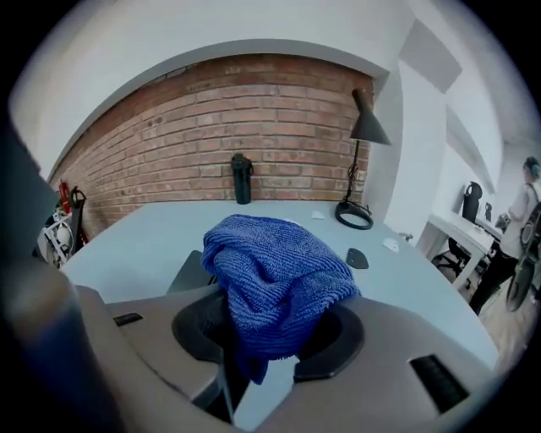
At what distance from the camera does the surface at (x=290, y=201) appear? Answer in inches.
23.7 inches.
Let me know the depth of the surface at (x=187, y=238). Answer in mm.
Around 333 millimetres.
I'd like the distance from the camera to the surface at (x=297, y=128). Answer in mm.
485 millimetres or so.
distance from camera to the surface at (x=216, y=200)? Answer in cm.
That's 62.2 centimetres.
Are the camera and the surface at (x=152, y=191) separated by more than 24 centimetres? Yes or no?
Yes.
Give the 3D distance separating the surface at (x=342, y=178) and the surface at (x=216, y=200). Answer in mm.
Roughly 647 millimetres.
